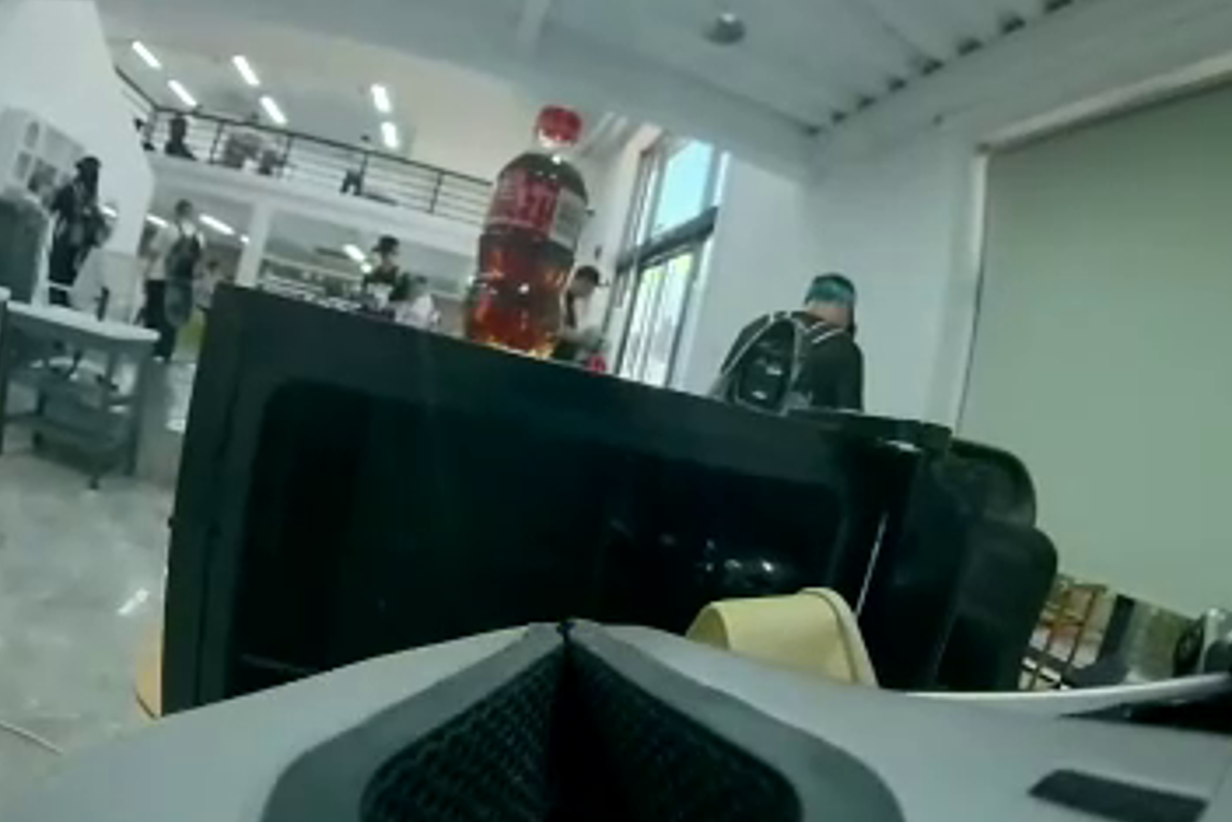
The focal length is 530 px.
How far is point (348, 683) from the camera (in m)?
0.081
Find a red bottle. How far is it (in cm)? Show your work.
Pixel: (540, 197)
Endpoints: (489, 218), (578, 239)
Size in the image = sqrt((578 - 489)^2 + (239 - 218)^2) = 91 px
Real size: about 5.3 cm
Depth = focal length * real size / size in the image = 530 * 5.3 / 91 = 30.9 cm
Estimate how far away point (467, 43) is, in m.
2.504
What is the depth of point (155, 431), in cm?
235.4
